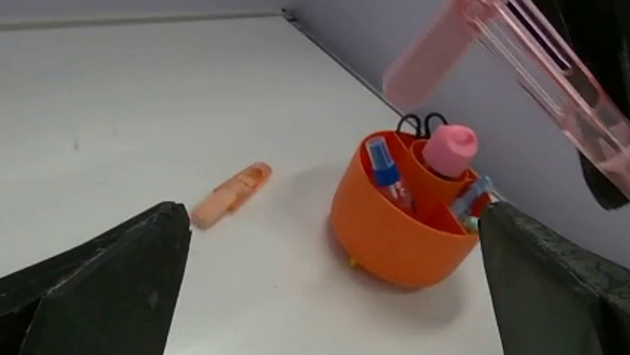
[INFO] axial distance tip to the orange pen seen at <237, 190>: 9.4 in.
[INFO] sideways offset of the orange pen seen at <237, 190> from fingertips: 4.2 in to the left.
